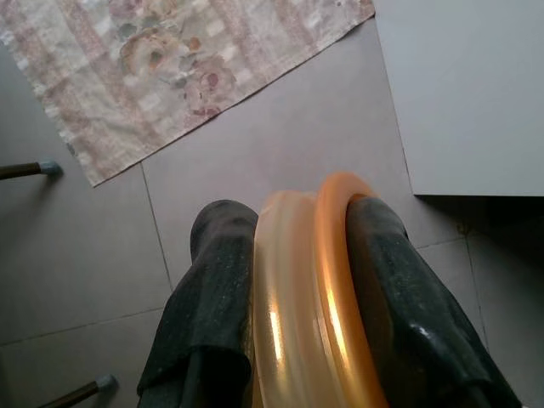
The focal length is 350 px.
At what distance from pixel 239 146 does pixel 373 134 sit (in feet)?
0.843

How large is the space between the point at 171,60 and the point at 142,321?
501 mm

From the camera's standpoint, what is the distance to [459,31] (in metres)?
0.421

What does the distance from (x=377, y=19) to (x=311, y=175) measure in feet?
1.035

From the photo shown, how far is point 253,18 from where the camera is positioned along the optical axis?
63.5 centimetres

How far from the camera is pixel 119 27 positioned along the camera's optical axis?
24.87 inches

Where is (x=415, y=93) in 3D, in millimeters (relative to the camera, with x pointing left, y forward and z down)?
(-233, 571, -186)

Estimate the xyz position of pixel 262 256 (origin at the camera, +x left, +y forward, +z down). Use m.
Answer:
(0.003, 0.078, 0.012)

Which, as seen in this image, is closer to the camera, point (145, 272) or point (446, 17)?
point (446, 17)

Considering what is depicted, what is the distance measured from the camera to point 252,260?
73 mm

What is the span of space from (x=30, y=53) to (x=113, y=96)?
169 millimetres

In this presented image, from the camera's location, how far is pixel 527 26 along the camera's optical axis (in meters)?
0.327

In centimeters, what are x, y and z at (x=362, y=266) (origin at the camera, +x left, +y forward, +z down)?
(-1.8, 7.1, 1.3)

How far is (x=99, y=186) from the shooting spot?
0.654 meters

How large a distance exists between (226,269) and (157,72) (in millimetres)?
662

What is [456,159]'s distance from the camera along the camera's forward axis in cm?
49.4

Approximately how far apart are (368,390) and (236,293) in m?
0.029

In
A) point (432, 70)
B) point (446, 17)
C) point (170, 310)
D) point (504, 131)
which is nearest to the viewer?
point (170, 310)

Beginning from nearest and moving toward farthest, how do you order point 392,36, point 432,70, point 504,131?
point 504,131 < point 432,70 < point 392,36

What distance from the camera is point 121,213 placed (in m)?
0.658

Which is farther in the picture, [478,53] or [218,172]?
[218,172]

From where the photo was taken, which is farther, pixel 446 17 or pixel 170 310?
pixel 446 17

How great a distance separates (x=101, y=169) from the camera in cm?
65.1
